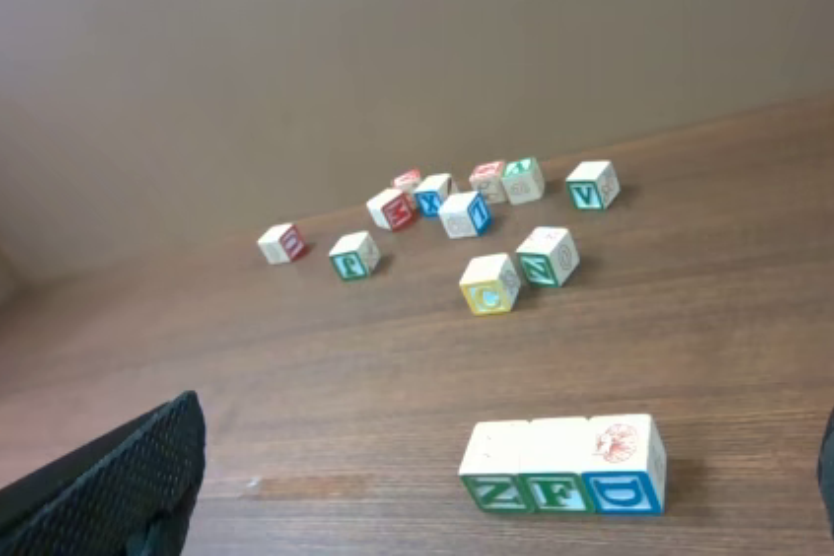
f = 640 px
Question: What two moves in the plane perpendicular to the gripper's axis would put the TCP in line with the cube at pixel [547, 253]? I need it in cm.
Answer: 2.2 cm to the right and 14.5 cm down

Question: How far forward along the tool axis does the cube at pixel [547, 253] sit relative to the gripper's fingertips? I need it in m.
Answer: ~0.314 m

